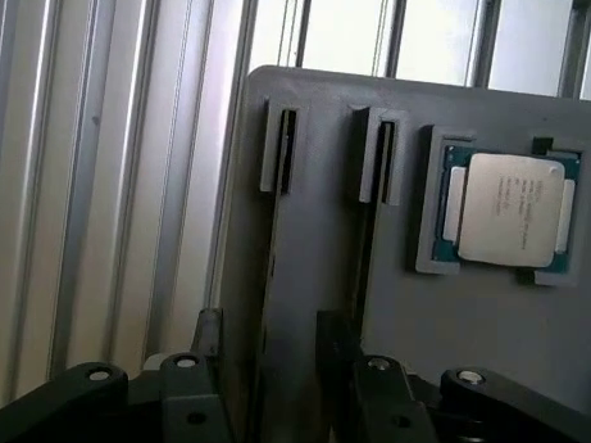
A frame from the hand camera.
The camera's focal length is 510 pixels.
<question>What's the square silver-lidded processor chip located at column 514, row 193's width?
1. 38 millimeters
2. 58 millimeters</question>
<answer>1. 38 millimeters</answer>
